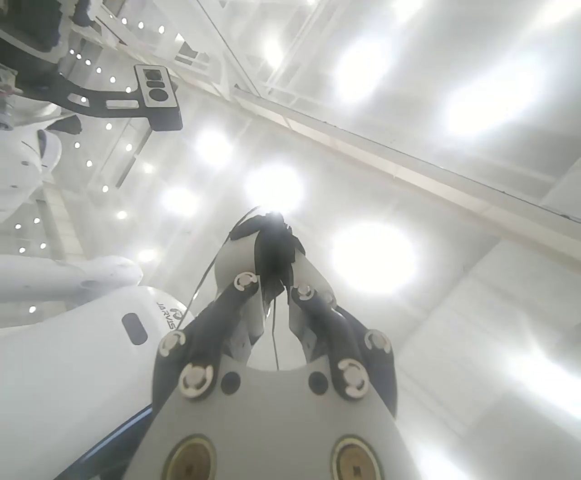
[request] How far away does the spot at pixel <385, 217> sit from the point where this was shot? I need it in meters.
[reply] 2.42 m
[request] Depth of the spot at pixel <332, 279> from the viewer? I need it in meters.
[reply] 2.46 m
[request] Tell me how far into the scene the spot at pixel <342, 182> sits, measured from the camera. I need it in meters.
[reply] 2.69 m
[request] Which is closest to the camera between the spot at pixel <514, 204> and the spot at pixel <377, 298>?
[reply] the spot at pixel <514, 204>
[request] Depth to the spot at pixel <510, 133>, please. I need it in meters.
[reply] 1.82 m
